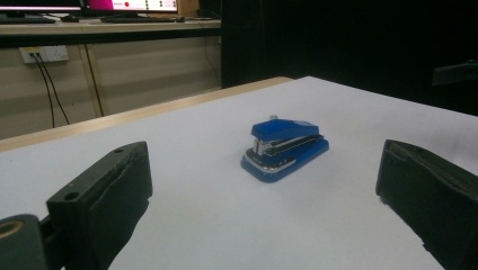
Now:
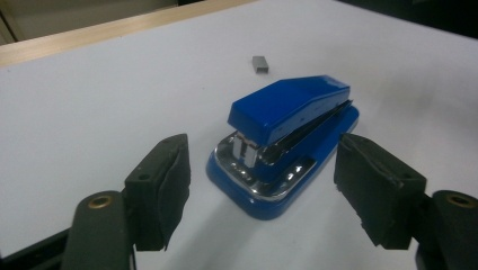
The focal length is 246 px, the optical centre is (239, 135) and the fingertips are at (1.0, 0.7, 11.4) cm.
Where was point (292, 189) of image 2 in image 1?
[283, 169]
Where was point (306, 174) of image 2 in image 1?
[290, 164]
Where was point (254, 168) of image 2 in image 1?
[262, 156]
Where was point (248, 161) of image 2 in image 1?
[259, 152]
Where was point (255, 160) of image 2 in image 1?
[262, 151]
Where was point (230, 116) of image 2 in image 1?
[251, 131]
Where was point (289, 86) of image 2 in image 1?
[279, 121]
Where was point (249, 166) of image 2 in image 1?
[260, 154]
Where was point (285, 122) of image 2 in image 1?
[275, 132]
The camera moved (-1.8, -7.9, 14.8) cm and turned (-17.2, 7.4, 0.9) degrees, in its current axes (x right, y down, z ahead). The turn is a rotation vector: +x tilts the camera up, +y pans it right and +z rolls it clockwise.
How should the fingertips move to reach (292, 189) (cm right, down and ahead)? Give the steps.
Match in image 1: (283, 169)
Lens distortion: small
Without the rotation = (283, 169) rotated by (17.2, -7.4, -0.9) degrees = (251, 94)
Disparity in y = 94 − 189 = -95 px
Pixels from centre = 94 − 135 = -41 px
Depth = (focal length × move down − pixels from centre × move ahead) / disparity = (246 × (-7.9) − (-41) × 14.8) / (-95) = (-1943.4 − (-606.8)) / (-95) = -1336.6 / (-95) = 14.1 cm
Right of the camera = (x − centre x) × depth / focal length = (292 − 239) × 14.1 / 246 = 3.0 cm
Down from the camera = (y − centre y) × depth / focal length = (189 − 135) × 14.1 / 246 = 3.1 cm
From the fingertips = (right, down, depth) − fingertips = (3.0, 3.1, 14.1) − (1.0, 0.7, 11.4) = (2.0, 2.4, 2.7) cm
Would closing now pinch that exact spot? no
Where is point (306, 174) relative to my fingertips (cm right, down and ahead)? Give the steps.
Match in image 1: (290, 164)
Lens distortion: small
Without the rotation = (290, 164) rotated by (17.2, -7.4, -0.9) degrees = (258, 89)
Disparity in y = 89 − 174 = -85 px
Pixels from centre = 89 − 135 = -46 px
Depth = (focal length × move down − pixels from centre × move ahead) / disparity = (246 × (-7.9) − (-46) × 14.8) / (-85) = (-1943.4 − (-680.8)) / (-85) = -1262.6 / (-85) = 14.9 cm
Right of the camera = (x − centre x) × depth / focal length = (306 − 239) × 14.9 / 246 = 4.1 cm
Down from the camera = (y − centre y) × depth / focal length = (174 − 135) × 14.9 / 246 = 2.4 cm
From the fingertips = (right, down, depth) − fingertips = (4.1, 2.4, 14.9) − (1.0, 0.7, 11.4) = (3.1, 1.7, 3.5) cm
Would closing now pinch that exact spot? no
